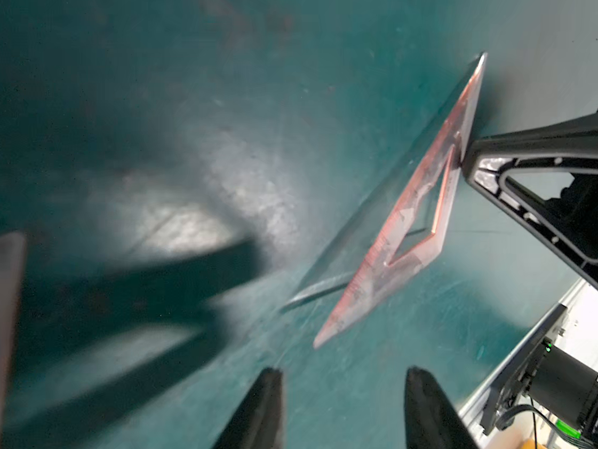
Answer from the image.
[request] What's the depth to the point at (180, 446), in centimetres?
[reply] roughly 11 cm
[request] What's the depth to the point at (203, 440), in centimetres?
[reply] roughly 12 cm
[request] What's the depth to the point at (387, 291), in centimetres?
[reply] roughly 15 cm
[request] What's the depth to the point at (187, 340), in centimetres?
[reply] roughly 10 cm
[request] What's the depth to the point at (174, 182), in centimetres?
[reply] roughly 8 cm
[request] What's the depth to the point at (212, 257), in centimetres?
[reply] roughly 9 cm
